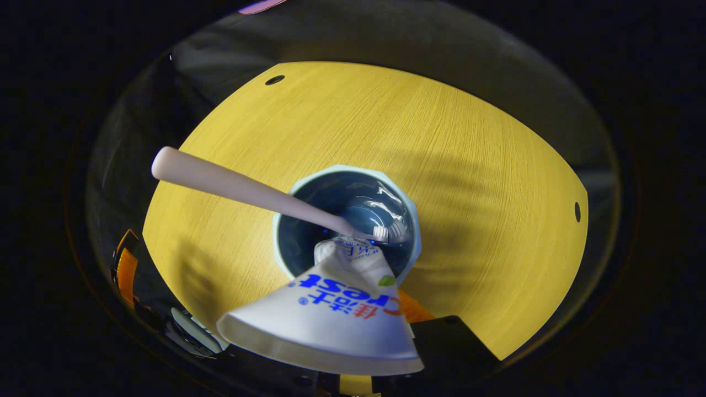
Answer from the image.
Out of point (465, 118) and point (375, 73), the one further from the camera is point (375, 73).
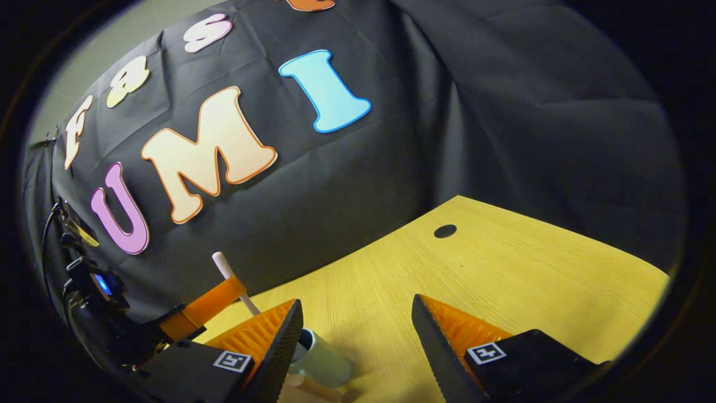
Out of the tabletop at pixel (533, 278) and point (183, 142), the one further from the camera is point (183, 142).
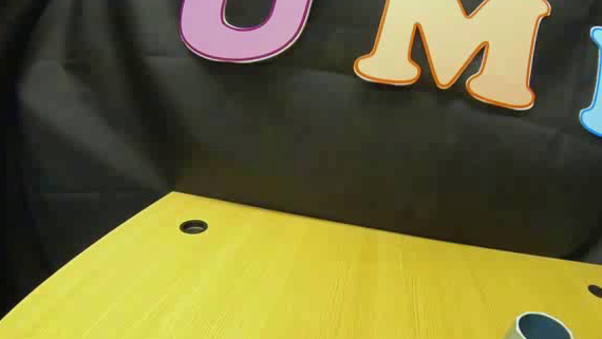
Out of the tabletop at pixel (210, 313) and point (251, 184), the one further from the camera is point (251, 184).
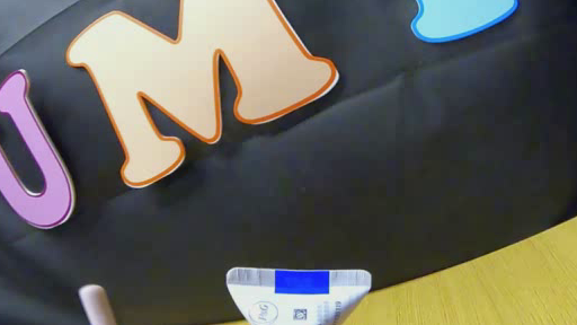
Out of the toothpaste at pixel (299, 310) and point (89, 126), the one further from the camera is point (89, 126).
